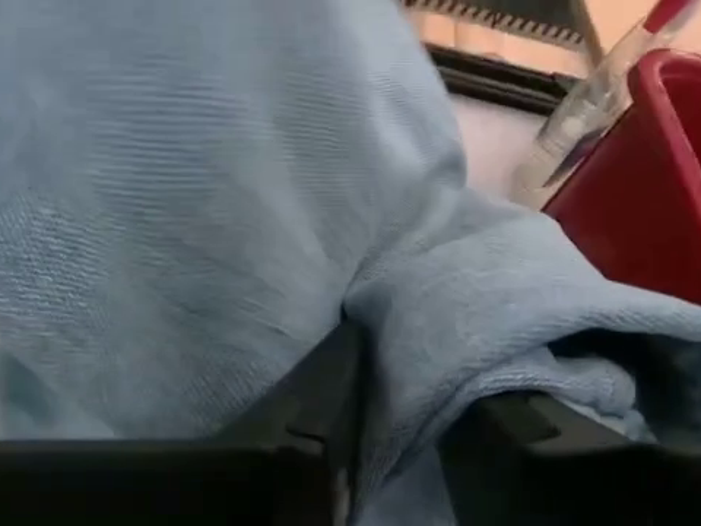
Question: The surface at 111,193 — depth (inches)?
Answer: About 4.2 inches.

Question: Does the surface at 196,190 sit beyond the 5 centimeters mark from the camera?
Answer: Yes.

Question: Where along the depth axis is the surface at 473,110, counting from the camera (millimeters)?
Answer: About 563 millimeters.

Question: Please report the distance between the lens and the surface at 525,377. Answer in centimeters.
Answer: About 7.7 centimeters.

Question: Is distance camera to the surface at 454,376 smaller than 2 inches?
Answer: No.

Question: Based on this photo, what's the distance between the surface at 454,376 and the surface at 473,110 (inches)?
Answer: About 21.2 inches.

